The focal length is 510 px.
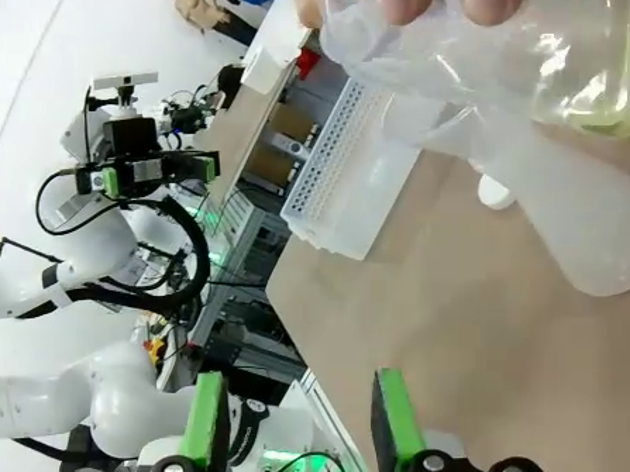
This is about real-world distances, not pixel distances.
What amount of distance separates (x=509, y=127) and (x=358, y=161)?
586mm

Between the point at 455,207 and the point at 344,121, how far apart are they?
333mm

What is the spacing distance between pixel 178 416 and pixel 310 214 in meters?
0.40

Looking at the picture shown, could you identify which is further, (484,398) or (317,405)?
(317,405)

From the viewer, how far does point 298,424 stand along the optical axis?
871 millimetres

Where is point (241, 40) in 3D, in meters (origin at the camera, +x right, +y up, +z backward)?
(-0.614, 1.709, -4.197)

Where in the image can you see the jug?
[533, 17]

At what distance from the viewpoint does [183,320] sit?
193.5 cm

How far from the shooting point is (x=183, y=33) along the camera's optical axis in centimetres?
407.8

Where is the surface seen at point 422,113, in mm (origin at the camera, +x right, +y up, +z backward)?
(68, 77, -311)

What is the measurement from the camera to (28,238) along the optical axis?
396.0cm

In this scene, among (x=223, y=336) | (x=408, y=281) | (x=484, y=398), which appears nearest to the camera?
(x=484, y=398)

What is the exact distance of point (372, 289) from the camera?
66.9 cm

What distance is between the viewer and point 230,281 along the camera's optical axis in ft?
5.99

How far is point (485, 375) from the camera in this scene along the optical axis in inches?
17.45

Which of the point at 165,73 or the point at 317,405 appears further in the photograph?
the point at 165,73

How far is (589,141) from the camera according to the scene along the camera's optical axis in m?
0.44

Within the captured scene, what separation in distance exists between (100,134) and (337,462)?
611 mm
